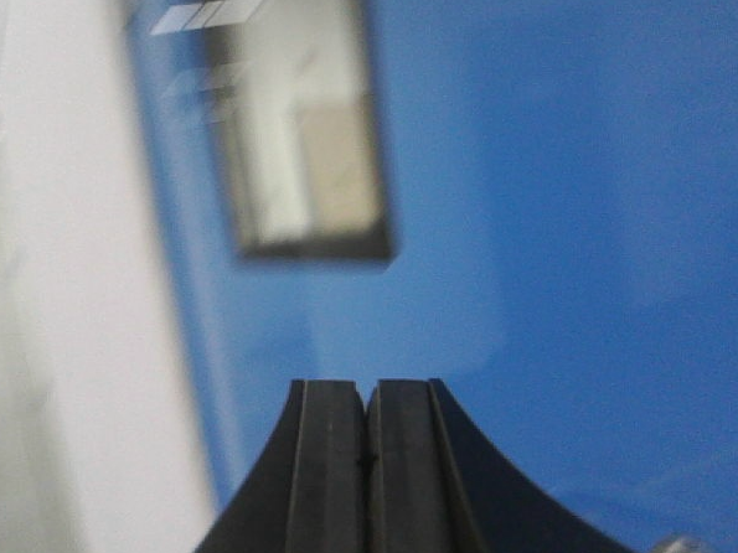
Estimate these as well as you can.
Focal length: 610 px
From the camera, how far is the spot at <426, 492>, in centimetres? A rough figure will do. 8 centimetres.
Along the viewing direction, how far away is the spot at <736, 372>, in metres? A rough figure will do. 0.22 metres.
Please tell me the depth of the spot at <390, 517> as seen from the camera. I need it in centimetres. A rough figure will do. 8 centimetres.
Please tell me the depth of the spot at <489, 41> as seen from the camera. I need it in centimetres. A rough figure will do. 28 centimetres.
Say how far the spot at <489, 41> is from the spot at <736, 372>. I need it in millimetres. 173 millimetres.
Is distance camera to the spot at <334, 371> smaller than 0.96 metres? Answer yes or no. Yes.
